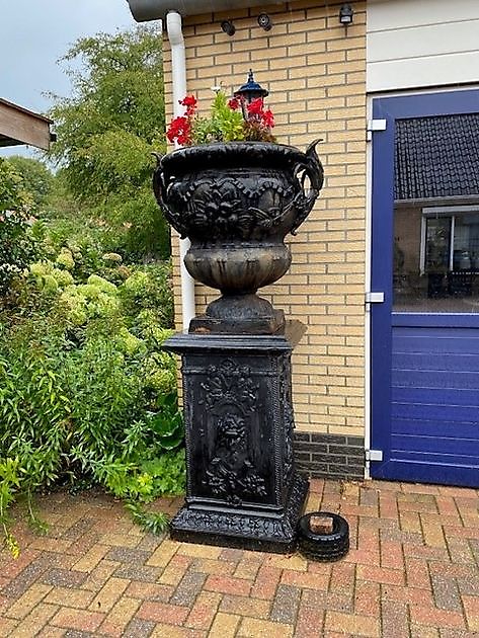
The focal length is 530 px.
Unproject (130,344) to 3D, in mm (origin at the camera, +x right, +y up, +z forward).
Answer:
(-821, -194, 3955)

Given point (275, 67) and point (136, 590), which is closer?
point (136, 590)

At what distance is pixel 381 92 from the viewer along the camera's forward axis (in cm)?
285

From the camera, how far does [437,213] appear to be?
289 centimetres

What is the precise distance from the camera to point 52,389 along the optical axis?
279 centimetres

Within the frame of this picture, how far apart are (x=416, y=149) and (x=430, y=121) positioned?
0.16m

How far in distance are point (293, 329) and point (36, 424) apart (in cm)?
145

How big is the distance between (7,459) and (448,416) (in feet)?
7.79

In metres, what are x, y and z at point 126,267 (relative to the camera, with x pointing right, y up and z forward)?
(-1.84, 0.83, 8.53)

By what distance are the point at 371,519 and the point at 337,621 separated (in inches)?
31.5

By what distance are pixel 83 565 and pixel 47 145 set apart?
8.79ft

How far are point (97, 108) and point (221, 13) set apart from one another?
12.3 meters

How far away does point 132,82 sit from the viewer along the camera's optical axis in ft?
45.4

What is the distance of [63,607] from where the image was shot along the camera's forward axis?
210cm

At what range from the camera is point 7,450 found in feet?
8.98

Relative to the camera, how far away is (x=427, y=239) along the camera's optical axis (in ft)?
9.59

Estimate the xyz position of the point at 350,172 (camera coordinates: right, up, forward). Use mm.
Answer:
(614, 807, 2904)

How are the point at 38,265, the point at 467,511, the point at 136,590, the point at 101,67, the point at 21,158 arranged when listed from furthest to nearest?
1. the point at 21,158
2. the point at 101,67
3. the point at 38,265
4. the point at 467,511
5. the point at 136,590

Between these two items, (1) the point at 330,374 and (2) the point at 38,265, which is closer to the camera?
(1) the point at 330,374

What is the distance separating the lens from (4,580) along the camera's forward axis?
2.26 meters

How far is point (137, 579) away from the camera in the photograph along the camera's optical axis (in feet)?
7.41

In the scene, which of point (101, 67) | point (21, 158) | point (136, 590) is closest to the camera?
point (136, 590)

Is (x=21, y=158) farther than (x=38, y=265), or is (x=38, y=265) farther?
(x=21, y=158)
